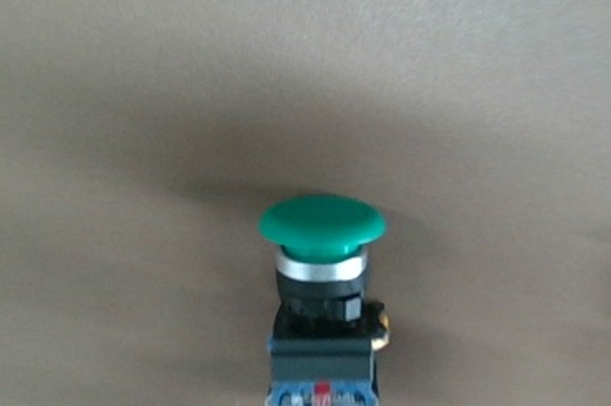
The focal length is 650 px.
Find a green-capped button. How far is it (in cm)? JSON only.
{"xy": [322, 228], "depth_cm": 19.4}
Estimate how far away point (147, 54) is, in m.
0.201
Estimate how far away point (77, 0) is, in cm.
19.6
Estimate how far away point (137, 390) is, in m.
0.235
